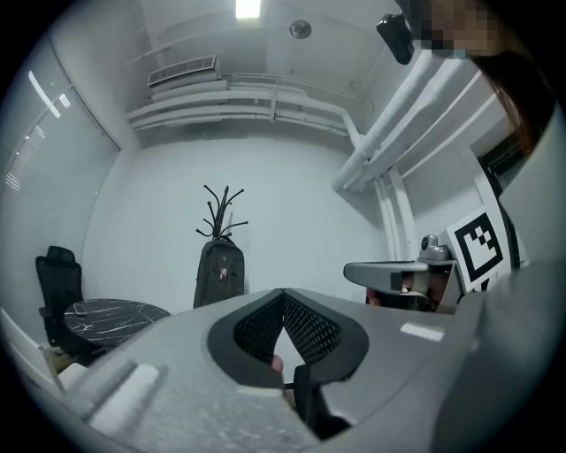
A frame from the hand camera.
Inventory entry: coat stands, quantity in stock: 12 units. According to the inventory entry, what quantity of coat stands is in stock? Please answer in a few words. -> 12 units
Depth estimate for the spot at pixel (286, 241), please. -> 116.1 centimetres.
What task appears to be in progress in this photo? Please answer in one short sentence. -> A gripper appears to be held over a grey surface, although the exact task is unclear.
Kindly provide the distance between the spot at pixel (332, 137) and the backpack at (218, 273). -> Estimated: 224.5 centimetres.
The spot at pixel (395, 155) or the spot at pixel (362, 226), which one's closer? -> The spot at pixel (395, 155) is nearer the lens.
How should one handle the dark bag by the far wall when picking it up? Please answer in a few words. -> Lift it by its handle or straps.
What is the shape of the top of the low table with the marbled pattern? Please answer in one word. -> Round
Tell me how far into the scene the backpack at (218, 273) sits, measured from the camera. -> 70.1 centimetres or so.
